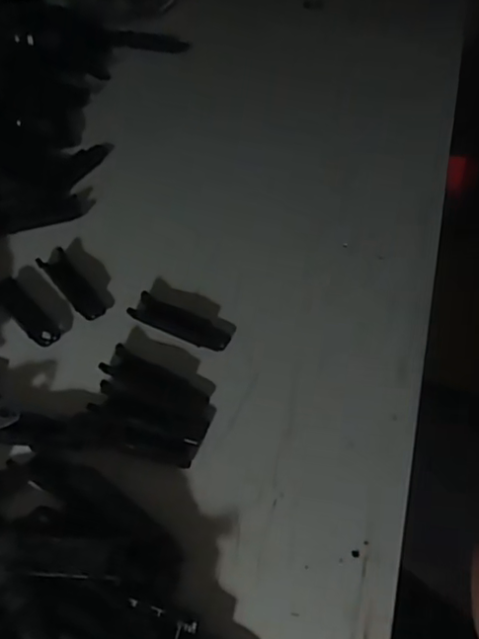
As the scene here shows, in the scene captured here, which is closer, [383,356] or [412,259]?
[383,356]

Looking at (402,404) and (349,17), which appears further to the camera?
(349,17)

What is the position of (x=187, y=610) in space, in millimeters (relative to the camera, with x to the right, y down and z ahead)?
(-22, 121, 249)

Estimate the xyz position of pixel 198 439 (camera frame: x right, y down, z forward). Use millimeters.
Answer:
(-22, 63, 312)

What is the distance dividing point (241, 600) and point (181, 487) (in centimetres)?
6.1

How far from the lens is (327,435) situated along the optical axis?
1.044ft

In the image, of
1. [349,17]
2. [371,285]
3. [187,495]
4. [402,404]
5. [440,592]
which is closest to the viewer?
[187,495]

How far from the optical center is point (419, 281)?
15.13 inches

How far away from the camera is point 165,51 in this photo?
24.10 inches

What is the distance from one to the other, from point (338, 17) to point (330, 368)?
0.647 meters

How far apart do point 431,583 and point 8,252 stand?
38.5 centimetres

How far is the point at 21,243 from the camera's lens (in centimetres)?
42.0

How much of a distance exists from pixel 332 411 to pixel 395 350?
5.9 centimetres

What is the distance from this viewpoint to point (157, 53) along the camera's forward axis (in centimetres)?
61.5

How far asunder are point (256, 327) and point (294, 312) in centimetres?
2.8

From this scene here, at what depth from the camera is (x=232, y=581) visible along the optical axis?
27.2 cm

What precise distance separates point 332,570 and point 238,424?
0.088 meters

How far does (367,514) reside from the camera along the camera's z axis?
0.291m

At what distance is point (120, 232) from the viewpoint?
1.397 ft

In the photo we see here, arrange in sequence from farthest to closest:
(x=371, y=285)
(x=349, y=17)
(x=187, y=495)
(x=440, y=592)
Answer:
(x=349, y=17) → (x=440, y=592) → (x=371, y=285) → (x=187, y=495)

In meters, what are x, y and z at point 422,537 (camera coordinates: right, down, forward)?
(0.129, 0.154, 0.416)

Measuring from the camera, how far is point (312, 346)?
0.360 metres

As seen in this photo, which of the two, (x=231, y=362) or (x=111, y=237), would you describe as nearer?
(x=231, y=362)
